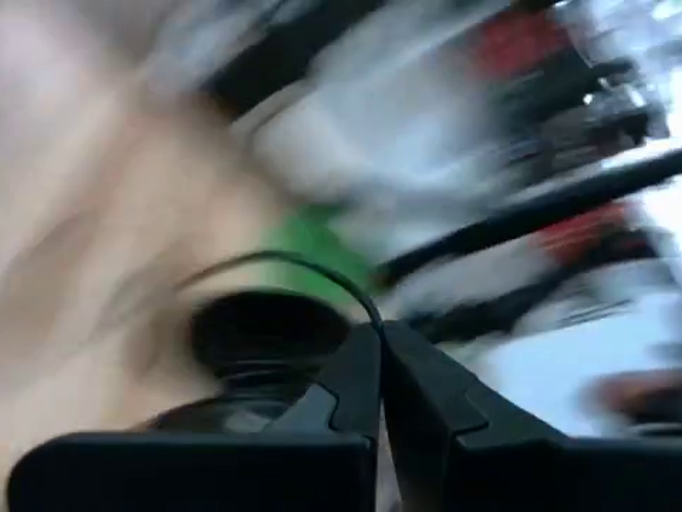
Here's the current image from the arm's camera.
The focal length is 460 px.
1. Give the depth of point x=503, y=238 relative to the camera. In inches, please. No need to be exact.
about 26 in
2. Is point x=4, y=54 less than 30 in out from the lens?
yep
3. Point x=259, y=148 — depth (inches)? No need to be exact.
about 26 in
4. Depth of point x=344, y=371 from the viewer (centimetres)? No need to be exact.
about 8 cm
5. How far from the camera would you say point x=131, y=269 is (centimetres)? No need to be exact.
about 41 cm
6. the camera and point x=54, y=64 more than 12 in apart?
yep
